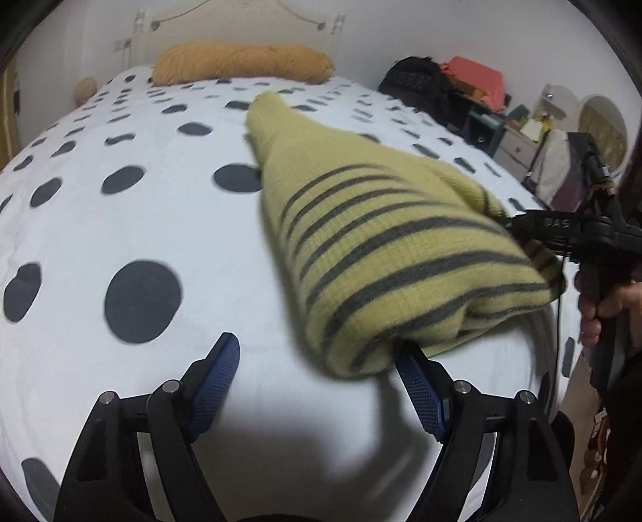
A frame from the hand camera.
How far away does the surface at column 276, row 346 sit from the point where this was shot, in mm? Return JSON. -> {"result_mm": 127}
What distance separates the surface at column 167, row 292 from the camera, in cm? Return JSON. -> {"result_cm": 13.1}
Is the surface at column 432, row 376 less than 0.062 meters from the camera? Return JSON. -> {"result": false}
